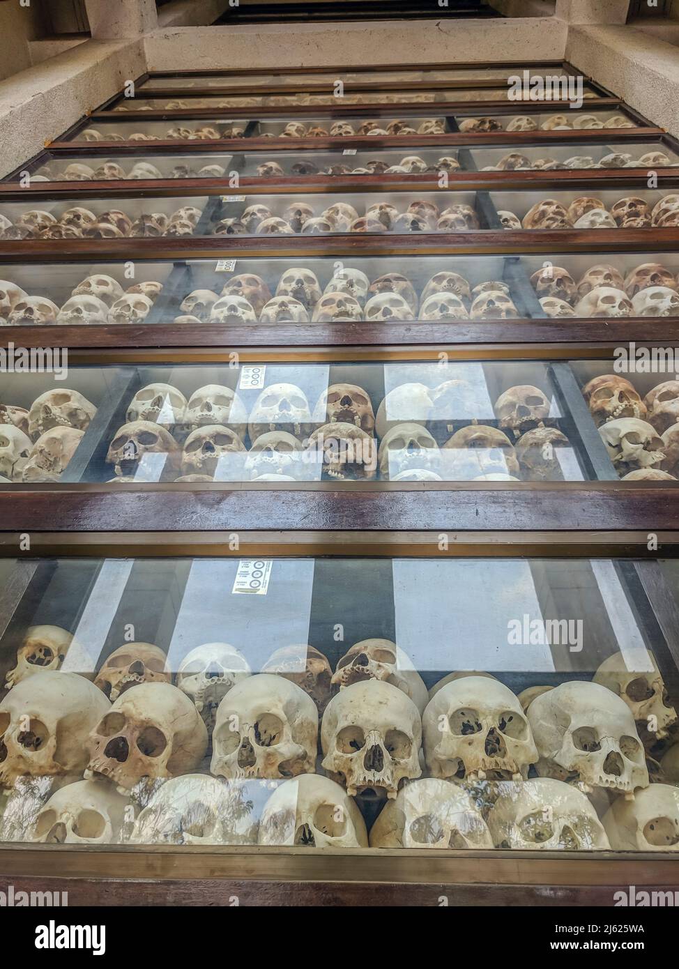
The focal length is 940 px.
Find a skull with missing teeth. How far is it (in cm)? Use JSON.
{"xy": [371, 738], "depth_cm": 129.9}
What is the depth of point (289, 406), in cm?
181.4
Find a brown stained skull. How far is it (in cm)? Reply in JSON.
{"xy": [132, 668], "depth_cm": 139.5}
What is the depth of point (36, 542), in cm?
143.2
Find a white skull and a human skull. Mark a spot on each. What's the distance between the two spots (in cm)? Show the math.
White skull: at (196, 814), depth ≈ 122.6 cm
Human skull: at (430, 819), depth ≈ 124.0 cm
Gap across the image ≈ 30.6 cm
Depth gap = 124.0 - 122.6 = 1.4 cm
Distance = sqrt(gap across the image^2 + depth gap^2) = sqrt(30.6^2 + 1.4^2) = 30.6 cm
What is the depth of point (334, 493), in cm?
148.8
